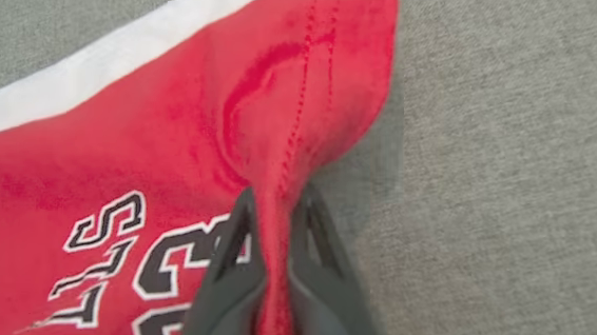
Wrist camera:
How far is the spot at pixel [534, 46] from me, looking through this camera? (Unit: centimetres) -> 15.0 cm
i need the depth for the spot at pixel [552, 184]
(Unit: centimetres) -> 13.7 cm
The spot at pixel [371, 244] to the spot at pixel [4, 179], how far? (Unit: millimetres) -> 109 mm
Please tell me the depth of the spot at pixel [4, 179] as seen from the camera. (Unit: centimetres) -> 15.2 cm
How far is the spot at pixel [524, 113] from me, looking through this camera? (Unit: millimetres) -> 145 mm
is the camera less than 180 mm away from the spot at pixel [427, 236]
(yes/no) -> Yes
